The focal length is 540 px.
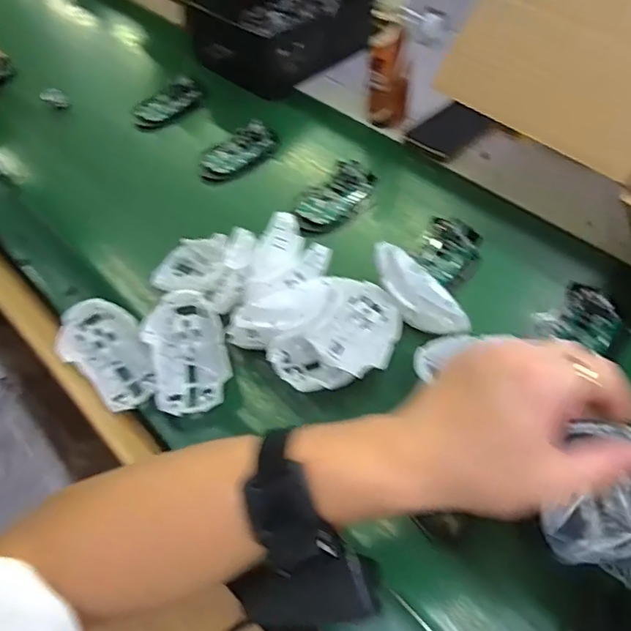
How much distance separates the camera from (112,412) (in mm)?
473

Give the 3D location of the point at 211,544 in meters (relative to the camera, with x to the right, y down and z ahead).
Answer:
(-0.054, 0.119, 0.281)

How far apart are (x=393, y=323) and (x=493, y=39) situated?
9.63 inches

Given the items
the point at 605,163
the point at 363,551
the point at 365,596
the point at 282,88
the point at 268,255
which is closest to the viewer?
the point at 365,596

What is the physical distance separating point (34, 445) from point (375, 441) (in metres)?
0.60

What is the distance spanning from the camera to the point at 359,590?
26.8 centimetres

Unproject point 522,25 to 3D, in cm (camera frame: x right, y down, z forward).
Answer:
(16.1, -22.6, 42.2)

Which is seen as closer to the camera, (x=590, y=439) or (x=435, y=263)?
(x=590, y=439)

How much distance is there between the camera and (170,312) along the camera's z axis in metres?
0.50

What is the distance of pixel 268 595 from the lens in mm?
290

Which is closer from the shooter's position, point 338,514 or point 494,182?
point 338,514

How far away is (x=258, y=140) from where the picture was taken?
0.71 meters

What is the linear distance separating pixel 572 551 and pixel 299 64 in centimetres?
69.2

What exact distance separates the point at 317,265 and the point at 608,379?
0.28m

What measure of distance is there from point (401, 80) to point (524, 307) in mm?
336

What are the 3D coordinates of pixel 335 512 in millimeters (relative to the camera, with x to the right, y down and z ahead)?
(10, 100, 275)

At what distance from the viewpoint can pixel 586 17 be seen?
1.337 feet

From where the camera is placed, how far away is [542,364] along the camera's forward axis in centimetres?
26.8

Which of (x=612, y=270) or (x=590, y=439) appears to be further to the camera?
(x=612, y=270)

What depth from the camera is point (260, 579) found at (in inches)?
11.55

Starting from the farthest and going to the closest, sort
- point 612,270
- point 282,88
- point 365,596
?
point 282,88 > point 612,270 > point 365,596

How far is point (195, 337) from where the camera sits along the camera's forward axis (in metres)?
0.50

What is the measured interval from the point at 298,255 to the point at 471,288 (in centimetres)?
34.2
